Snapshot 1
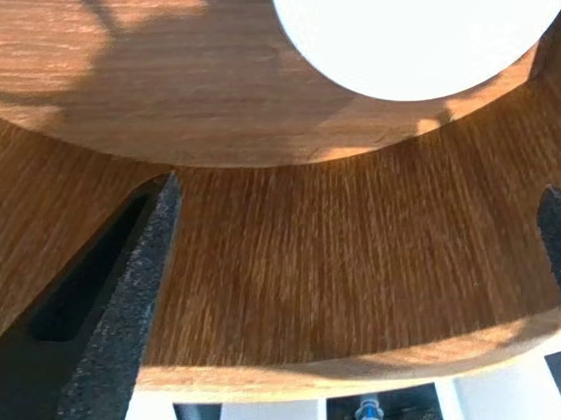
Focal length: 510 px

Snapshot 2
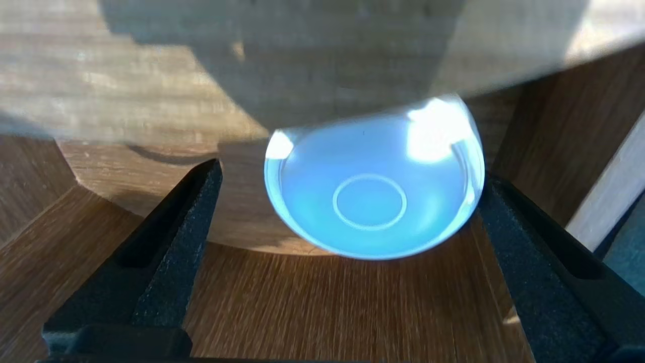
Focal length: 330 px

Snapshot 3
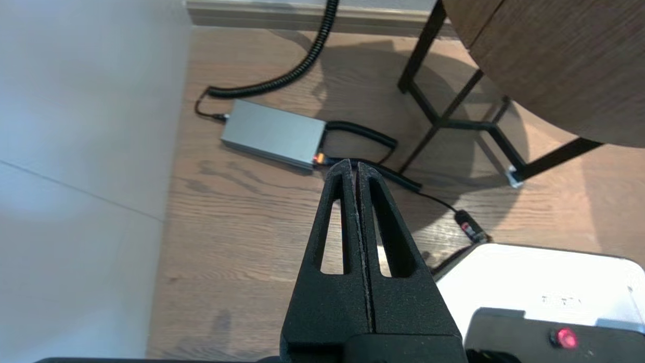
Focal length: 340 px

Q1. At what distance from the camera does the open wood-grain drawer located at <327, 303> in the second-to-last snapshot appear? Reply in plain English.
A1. 19.5 centimetres from the camera.

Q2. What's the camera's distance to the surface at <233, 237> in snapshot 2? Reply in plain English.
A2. 22.8 centimetres or so.

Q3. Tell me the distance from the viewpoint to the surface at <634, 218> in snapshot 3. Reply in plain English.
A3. Depth: 78.5 centimetres.

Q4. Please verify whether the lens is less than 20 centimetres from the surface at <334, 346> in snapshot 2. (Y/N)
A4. Y

